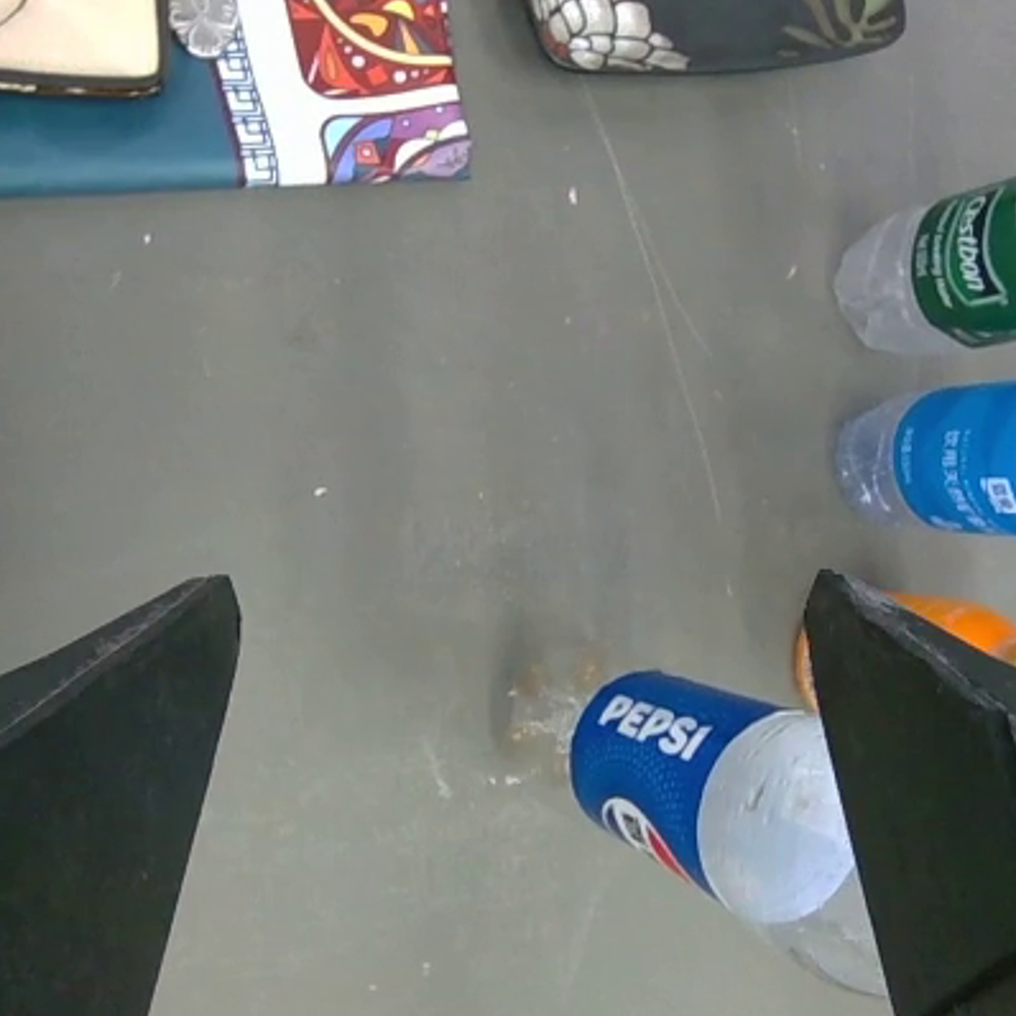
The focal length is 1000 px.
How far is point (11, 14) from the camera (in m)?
0.316
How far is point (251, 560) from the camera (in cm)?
35.7
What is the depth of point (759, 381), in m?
0.445
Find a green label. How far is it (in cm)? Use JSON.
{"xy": [971, 274], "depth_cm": 38.5}
